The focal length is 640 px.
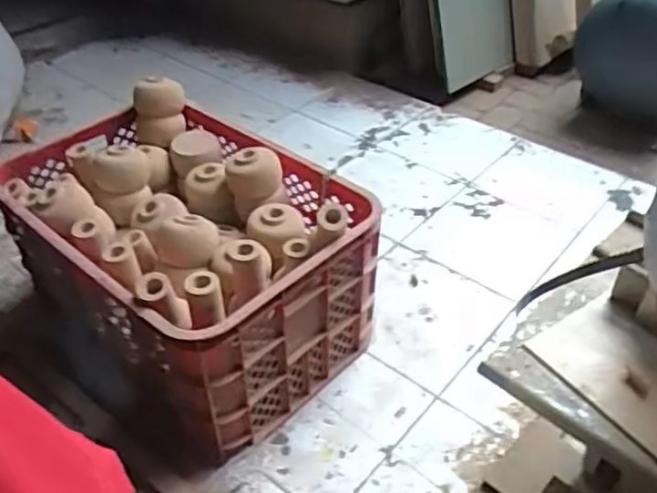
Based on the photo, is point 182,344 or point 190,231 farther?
point 190,231

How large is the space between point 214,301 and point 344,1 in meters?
1.53

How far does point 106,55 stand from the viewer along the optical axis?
2.33 meters

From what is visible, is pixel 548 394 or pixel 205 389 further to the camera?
pixel 205 389

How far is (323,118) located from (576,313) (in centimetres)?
130.7

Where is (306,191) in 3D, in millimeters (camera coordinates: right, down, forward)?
(-40, -101, 1190)

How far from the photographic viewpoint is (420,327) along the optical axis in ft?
4.15

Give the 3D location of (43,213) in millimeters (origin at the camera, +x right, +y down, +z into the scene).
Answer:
(-458, -53, 1042)

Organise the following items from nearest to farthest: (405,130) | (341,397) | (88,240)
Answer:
(88,240)
(341,397)
(405,130)

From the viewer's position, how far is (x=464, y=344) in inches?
48.09

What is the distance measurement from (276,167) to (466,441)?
582mm

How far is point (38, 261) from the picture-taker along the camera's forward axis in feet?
3.78

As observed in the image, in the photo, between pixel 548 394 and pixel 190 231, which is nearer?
pixel 548 394

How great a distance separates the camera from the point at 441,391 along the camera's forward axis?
1146mm

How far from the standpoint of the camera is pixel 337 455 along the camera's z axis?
3.437ft

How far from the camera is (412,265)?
55.20 inches

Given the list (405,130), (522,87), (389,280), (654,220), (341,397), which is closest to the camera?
(654,220)

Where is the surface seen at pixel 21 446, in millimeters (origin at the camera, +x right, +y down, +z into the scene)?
(-130, 84, 276)

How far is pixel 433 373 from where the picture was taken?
1180 millimetres

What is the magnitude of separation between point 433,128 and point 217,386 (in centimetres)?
115.7

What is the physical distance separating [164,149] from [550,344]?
84.9 centimetres

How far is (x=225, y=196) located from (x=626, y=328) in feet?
2.30

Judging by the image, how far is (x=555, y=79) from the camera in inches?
81.52
